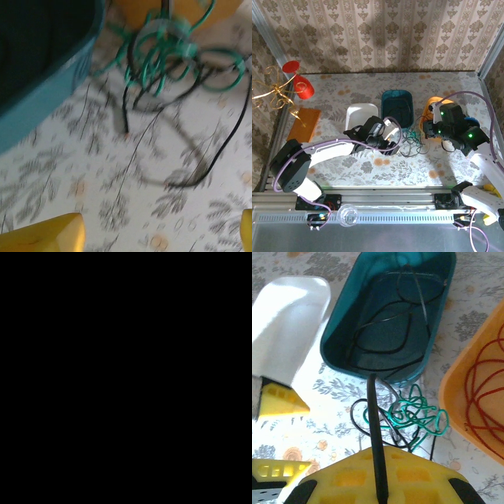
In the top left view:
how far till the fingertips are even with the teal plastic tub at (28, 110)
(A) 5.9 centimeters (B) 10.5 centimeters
A
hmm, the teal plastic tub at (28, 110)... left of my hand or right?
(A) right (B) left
B
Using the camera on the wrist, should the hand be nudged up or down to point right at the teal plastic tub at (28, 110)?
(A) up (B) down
A
